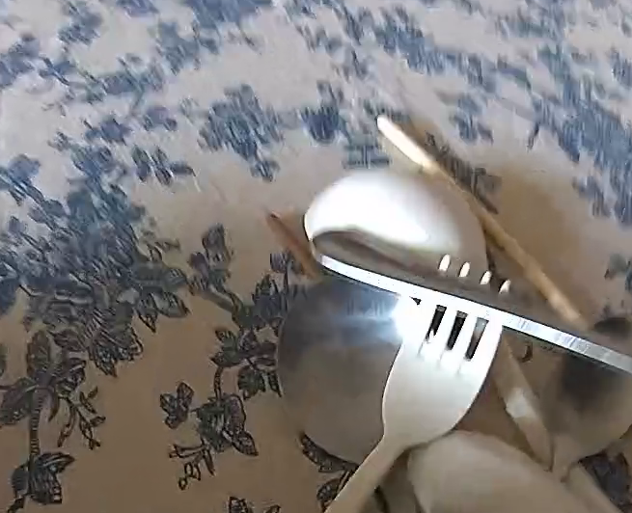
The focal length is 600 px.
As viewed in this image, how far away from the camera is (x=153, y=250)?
0.188 meters

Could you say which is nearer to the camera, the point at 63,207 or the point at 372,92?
the point at 63,207

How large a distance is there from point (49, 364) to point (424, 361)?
10.5cm

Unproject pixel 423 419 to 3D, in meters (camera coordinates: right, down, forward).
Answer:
(0.027, 0.039, 0.140)

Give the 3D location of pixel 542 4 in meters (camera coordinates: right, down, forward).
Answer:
(0.149, -0.173, 0.349)

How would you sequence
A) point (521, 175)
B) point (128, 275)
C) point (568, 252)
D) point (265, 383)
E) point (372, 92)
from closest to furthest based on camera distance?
point (265, 383) → point (128, 275) → point (568, 252) → point (521, 175) → point (372, 92)

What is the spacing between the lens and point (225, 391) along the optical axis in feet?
0.514

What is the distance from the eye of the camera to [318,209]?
0.593ft

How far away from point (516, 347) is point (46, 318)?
14.1 centimetres

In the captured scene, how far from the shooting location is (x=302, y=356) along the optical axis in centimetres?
15.1

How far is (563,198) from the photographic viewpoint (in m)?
0.221

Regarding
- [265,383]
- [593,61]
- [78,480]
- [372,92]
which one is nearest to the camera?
[78,480]

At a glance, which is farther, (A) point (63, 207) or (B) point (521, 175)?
(B) point (521, 175)

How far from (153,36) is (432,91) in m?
0.138

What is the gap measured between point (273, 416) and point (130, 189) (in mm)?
102

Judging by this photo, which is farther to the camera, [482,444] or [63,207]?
[63,207]

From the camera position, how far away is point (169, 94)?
245mm

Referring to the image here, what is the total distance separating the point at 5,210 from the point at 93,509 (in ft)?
0.393

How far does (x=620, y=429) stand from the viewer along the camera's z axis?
0.465ft

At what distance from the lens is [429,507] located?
13.0 cm

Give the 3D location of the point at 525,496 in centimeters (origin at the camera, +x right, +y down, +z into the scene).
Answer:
(5.0, 5.3, 12.4)

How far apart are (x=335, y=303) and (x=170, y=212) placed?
0.076 meters

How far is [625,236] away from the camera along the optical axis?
212 millimetres
